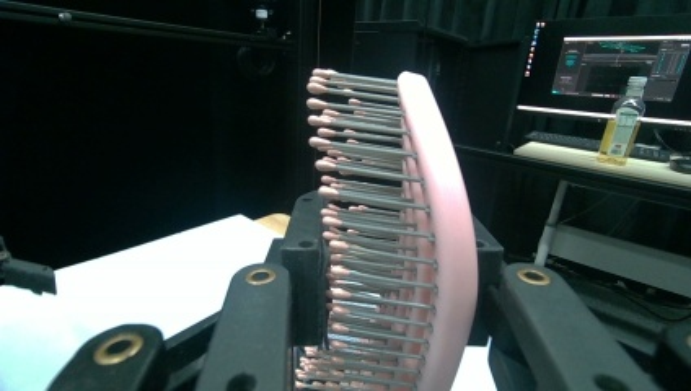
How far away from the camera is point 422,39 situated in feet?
4.929

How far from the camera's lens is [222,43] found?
1202mm

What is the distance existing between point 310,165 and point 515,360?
1.543 metres

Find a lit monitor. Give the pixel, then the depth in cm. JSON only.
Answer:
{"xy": [623, 69], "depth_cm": 124.8}

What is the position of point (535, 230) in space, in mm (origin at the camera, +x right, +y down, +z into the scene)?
(981, 181, 1817)

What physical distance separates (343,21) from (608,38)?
37.86 inches

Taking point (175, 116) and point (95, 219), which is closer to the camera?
point (95, 219)

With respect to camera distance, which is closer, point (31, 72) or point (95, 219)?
point (31, 72)

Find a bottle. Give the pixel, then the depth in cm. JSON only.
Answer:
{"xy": [621, 129], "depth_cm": 101.8}

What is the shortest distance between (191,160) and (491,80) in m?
1.325

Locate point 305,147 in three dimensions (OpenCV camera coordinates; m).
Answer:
(-0.171, -0.210, 1.551)

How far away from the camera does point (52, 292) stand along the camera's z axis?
0.964ft

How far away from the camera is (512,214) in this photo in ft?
6.087

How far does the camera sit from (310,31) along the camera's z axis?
140.6cm

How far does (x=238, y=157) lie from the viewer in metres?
1.449

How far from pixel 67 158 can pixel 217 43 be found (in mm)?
579

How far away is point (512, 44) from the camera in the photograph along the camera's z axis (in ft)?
4.757

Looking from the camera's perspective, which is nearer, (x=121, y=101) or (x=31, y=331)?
(x=31, y=331)

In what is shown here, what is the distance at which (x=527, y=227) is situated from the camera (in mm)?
1835
